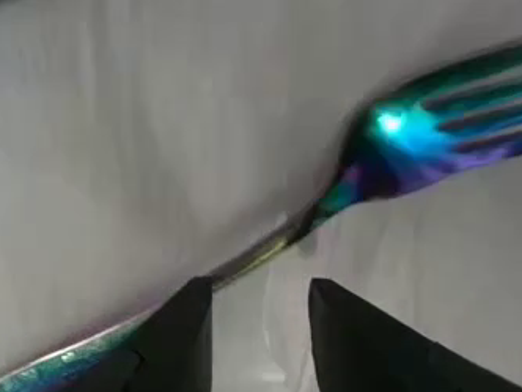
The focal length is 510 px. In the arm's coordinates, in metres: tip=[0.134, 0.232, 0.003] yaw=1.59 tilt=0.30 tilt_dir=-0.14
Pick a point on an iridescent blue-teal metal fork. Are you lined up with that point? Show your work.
Iridescent blue-teal metal fork: at (495, 96)
Going straight down, the gripper lands at: (263, 276)
Error right in the picture ≈ 0.038 m
Error up in the picture ≈ 0.043 m
Picture right, in the arm's axes = (cos(yaw), sin(yaw)) = (cos(1.59), sin(1.59)) = (-0.019, 1.000)
Picture up, in the arm's axes = (-sin(yaw), cos(yaw)) = (-1.000, -0.019)
Move = error right · picture right + error up · picture up = 0.038 · (-0.019, 1.000) + 0.043 · (-1.000, -0.019) = (-0.044, 0.037) m
New position = tip + move = (0.134, 0.232) + (-0.044, 0.037) = (0.090, 0.269) m
Length of the move = √((-0.044)² + 0.037²) = 0.057 m
Lined up (within 0.02 m)? 0.057 ≥ 0.02, so no
